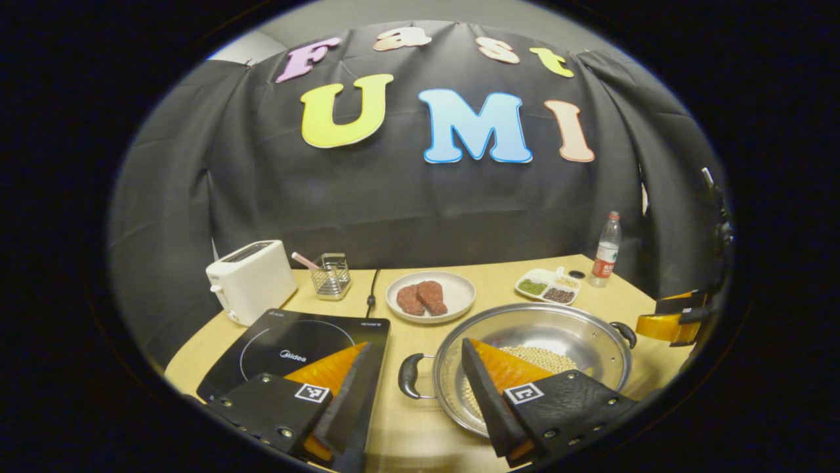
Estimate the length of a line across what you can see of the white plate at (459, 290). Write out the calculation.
Actual size ≈ 21.7 cm
Edge pixels: (386, 297), (474, 297)
Size in the image = 474 − 386 = 88 px
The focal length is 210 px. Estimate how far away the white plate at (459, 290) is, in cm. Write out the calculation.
Distance from the camera = focal length × actual size ÷ size in the image = 210 × 21.7 ÷ 88 = 51.8 cm
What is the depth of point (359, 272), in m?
0.69
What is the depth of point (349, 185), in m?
0.64
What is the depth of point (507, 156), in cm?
61.8
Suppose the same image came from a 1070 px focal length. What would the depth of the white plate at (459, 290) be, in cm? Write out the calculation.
Distance from the camera = focal length × actual size ÷ size in the image = 1070 × 21.7 ÷ 88 = 263.9 cm
